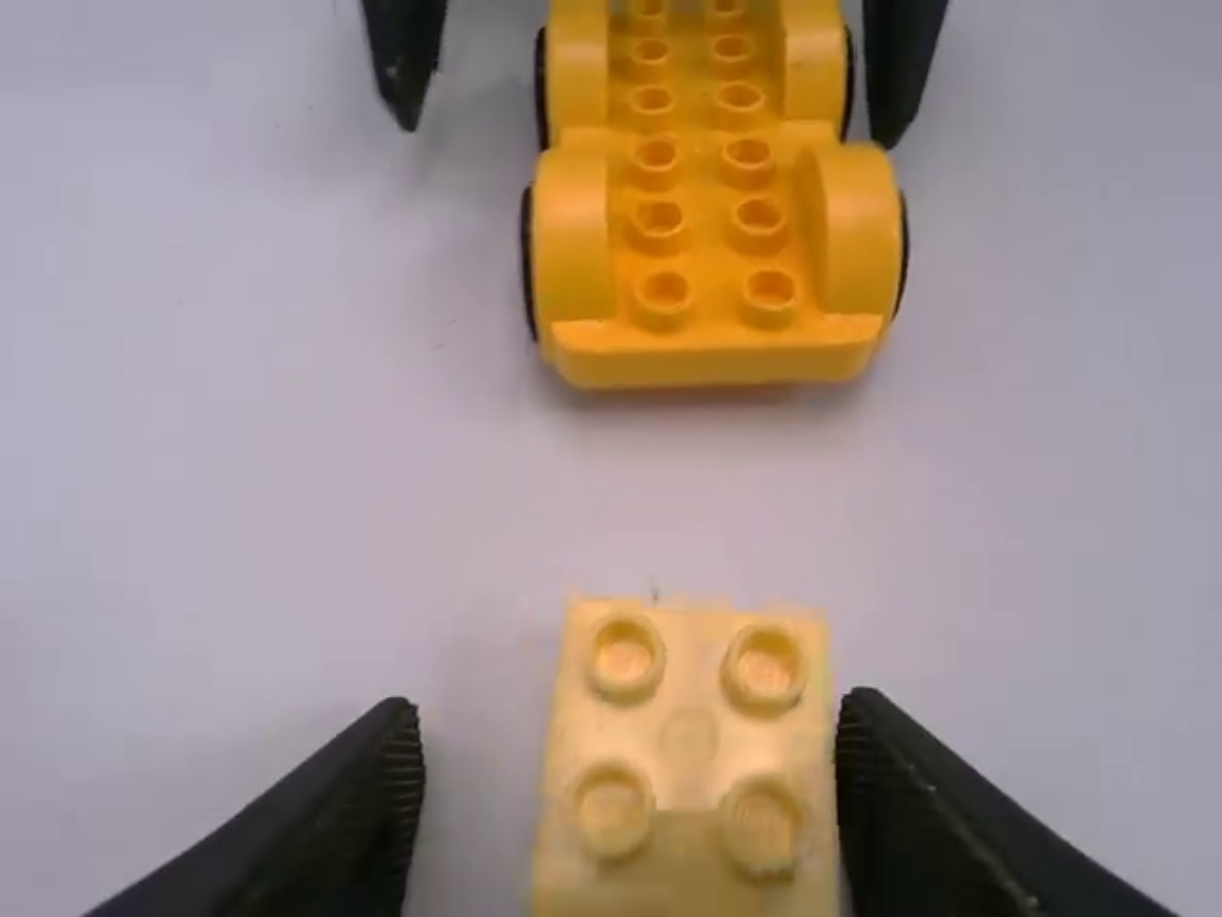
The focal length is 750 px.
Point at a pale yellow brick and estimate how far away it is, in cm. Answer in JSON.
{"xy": [688, 734], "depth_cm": 8.3}
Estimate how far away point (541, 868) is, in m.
0.079
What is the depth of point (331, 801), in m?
0.067
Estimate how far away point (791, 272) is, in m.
0.113
